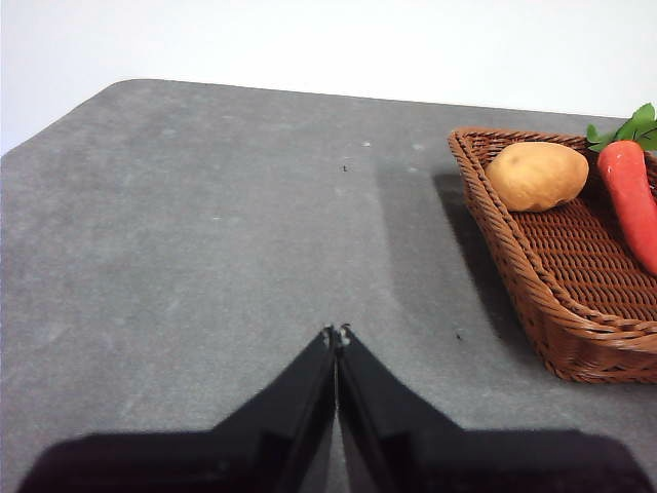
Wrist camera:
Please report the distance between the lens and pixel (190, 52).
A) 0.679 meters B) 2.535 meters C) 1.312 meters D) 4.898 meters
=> A)
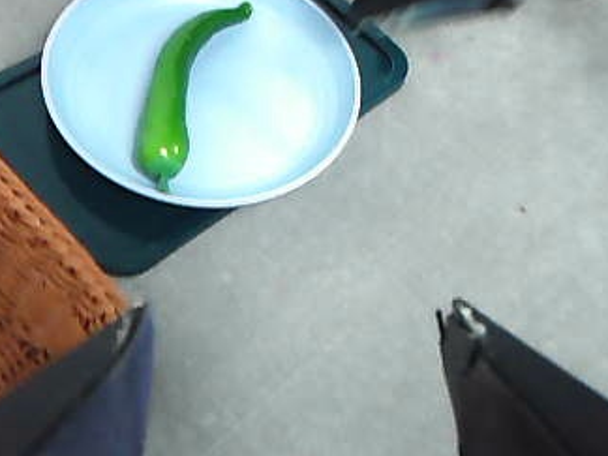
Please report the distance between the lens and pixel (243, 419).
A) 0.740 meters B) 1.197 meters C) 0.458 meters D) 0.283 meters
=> C)
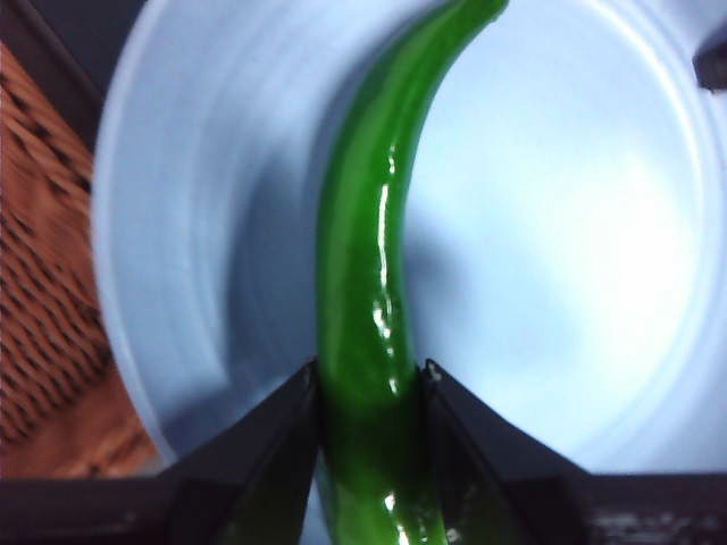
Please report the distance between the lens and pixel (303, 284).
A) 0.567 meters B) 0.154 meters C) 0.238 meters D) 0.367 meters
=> B)
